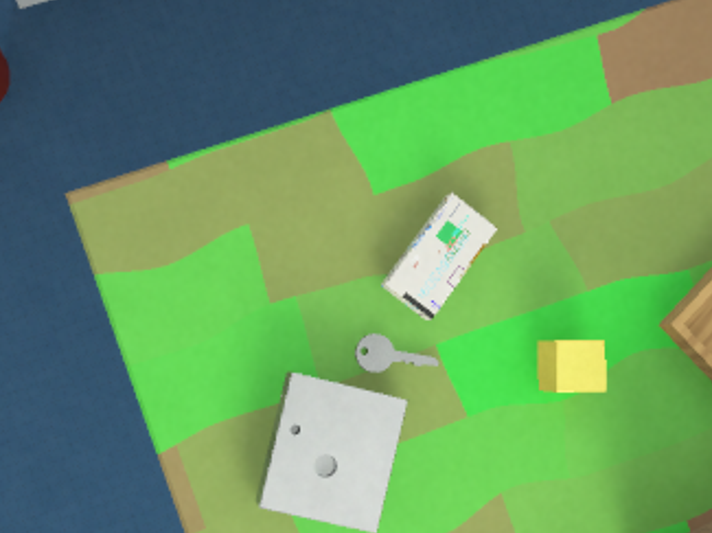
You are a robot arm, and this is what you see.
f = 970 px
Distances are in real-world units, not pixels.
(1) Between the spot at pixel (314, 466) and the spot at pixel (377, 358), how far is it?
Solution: 6.2 centimeters
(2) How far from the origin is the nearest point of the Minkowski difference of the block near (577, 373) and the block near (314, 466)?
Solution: 7.3 centimeters
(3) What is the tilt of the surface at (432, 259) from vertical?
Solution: 90°
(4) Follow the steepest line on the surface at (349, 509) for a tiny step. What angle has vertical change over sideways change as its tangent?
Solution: 0°
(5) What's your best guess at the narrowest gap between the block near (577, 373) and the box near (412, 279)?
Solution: 5.3 centimeters
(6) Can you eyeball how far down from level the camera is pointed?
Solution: 78°
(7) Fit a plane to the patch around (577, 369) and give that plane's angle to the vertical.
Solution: 90°
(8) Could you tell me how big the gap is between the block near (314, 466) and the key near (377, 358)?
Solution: 0.9 centimeters
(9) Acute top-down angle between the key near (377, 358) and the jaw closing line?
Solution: 19°
